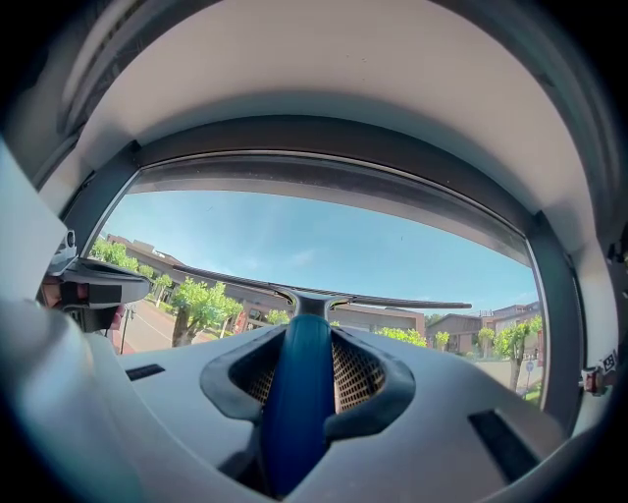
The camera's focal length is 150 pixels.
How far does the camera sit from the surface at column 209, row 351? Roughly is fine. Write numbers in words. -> Two inches
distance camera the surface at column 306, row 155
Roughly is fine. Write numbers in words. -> Twelve inches
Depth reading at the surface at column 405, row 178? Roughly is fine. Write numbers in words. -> Twelve inches
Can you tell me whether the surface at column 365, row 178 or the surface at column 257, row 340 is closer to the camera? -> The surface at column 257, row 340
